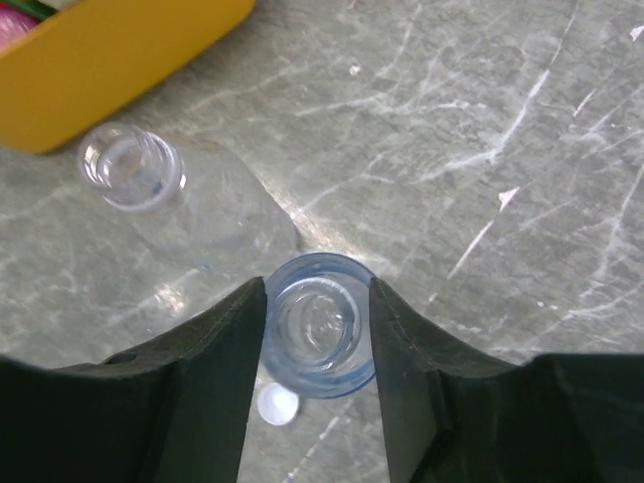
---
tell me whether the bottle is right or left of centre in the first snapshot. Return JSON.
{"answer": "left"}

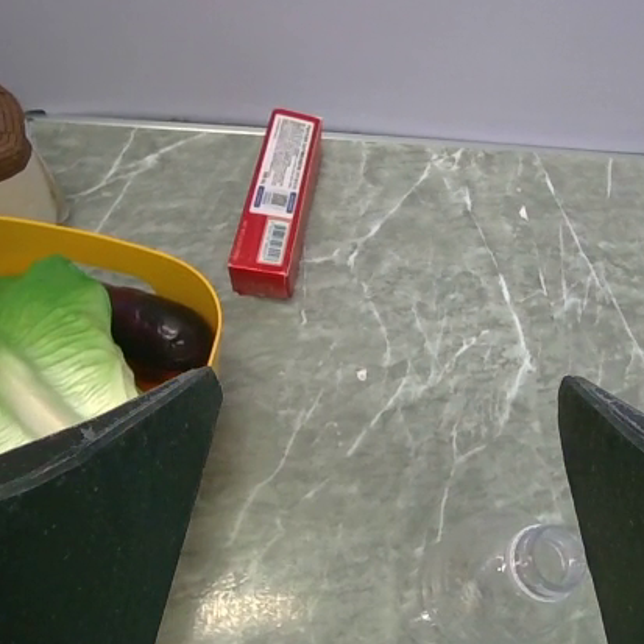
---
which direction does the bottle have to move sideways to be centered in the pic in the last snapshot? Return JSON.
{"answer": "left"}

